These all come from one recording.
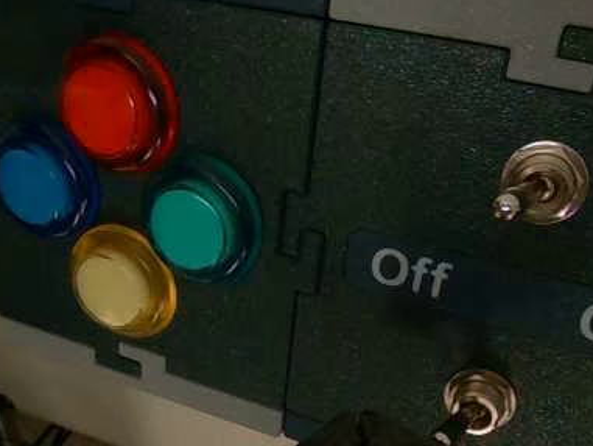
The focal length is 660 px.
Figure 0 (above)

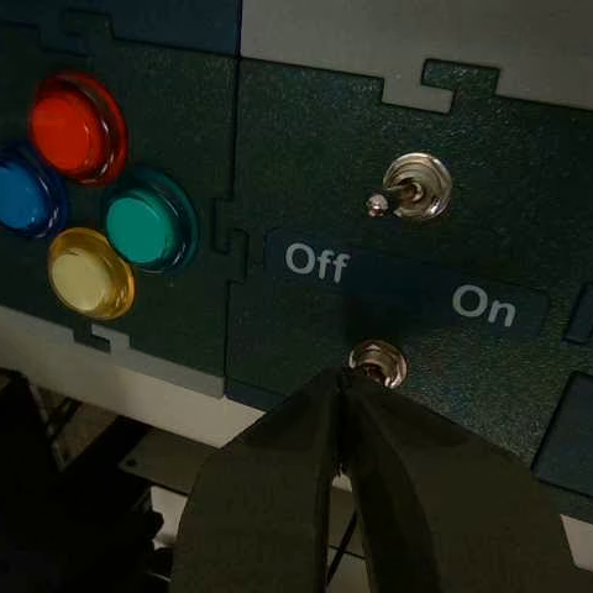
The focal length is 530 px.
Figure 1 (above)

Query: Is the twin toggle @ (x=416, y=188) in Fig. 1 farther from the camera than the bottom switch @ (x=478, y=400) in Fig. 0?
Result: no
